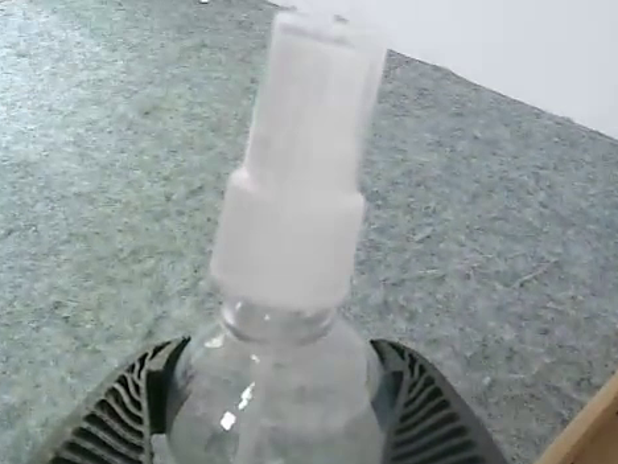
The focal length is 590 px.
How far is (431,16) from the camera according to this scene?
0.503m

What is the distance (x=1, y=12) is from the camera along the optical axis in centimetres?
58.3

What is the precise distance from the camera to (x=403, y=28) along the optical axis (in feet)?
1.734

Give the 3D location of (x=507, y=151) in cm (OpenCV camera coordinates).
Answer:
(14.1, -5.7, 42.4)

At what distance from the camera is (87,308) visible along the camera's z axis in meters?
0.302

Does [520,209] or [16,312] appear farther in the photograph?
[520,209]

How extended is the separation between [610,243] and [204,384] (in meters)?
0.313

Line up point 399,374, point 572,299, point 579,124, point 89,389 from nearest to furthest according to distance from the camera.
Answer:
1. point 399,374
2. point 89,389
3. point 572,299
4. point 579,124

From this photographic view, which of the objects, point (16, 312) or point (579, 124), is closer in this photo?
point (16, 312)

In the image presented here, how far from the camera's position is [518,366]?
285 mm

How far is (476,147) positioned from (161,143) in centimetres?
22.3

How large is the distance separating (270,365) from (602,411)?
0.148 metres

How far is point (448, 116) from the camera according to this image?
0.456m

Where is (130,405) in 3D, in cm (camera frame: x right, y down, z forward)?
(-3.0, 2.9, 10.0)

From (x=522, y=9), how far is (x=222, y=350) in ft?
1.383

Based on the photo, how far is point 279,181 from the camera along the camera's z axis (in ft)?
0.353

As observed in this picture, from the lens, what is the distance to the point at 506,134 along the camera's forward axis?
1.448 ft

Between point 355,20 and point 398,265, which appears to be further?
point 355,20

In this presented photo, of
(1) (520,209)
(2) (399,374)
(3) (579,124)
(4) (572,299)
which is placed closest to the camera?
(2) (399,374)

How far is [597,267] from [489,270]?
0.206 feet

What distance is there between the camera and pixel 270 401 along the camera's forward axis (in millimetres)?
114

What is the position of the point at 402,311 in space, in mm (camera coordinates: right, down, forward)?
(48, 41, 309)

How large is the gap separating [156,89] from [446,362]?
0.321 meters
